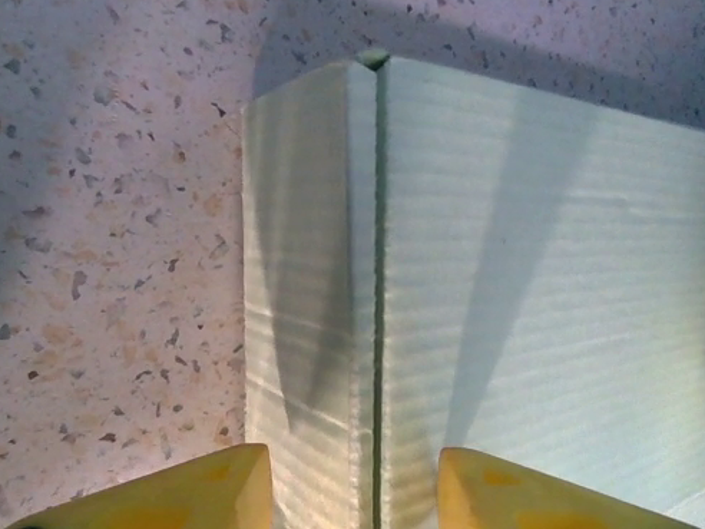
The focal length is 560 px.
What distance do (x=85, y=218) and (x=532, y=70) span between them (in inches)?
5.23

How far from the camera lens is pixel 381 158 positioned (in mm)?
84

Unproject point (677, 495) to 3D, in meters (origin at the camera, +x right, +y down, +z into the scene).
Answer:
(0.088, 0.063, 0.150)

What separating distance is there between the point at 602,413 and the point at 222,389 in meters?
0.085

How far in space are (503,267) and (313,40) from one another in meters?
0.065

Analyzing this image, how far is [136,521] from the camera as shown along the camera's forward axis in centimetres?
6.9

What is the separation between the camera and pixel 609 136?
121 mm

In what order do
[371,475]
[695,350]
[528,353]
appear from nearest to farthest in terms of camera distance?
[371,475]
[528,353]
[695,350]

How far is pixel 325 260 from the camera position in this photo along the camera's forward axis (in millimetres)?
87

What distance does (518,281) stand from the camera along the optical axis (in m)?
0.105

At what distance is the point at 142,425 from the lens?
10.6cm

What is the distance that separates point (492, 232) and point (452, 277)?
13mm

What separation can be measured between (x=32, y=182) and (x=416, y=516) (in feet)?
0.280

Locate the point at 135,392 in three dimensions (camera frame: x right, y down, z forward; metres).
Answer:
(-0.041, 0.024, 0.105)

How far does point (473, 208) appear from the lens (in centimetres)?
9.7

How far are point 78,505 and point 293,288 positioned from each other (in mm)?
45

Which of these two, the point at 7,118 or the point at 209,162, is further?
the point at 209,162

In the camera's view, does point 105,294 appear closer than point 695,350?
Yes

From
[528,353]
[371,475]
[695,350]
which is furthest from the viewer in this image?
[695,350]

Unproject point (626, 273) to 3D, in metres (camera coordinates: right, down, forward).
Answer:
(0.063, 0.002, 0.128)

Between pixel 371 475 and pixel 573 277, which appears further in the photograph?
pixel 573 277

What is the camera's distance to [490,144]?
9.9 cm

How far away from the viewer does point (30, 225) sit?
9.3 centimetres
